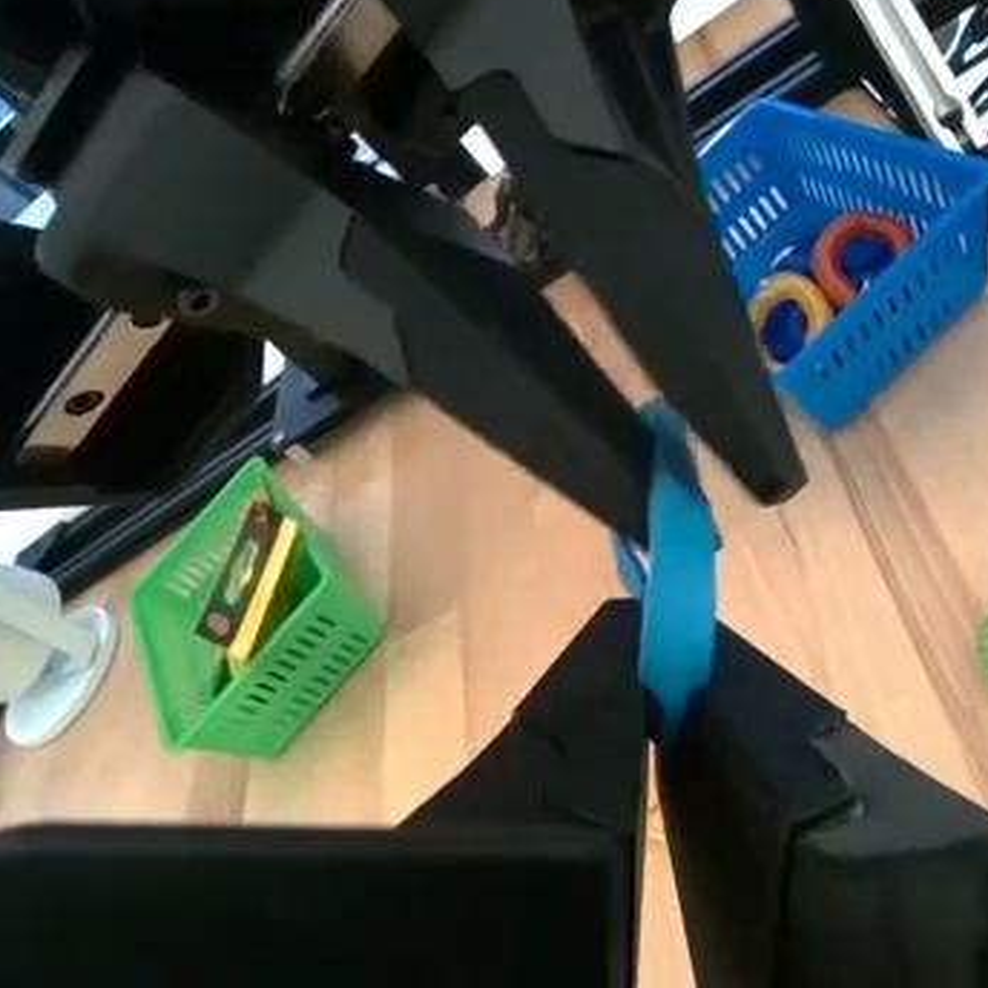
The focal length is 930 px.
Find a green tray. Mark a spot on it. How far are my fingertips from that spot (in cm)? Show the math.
Where the fingertips would meet: pixel (643, 642), depth ≈ 11.0 cm
Green tray: pixel (245, 719), depth ≈ 44.5 cm
Ahead = object depth - fingertip depth = 44.5 - 11.0 = 33.5 cm
Right of the fingertips ≈ -15.9 cm
Down from the fingertips ≈ 9.6 cm
Distance = √(ahead² + right² + down²) = √(33.5² + (-15.9)² + 9.6²) = 38.3 cm
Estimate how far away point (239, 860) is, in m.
0.04
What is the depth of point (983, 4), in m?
0.48
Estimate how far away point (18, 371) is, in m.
0.14
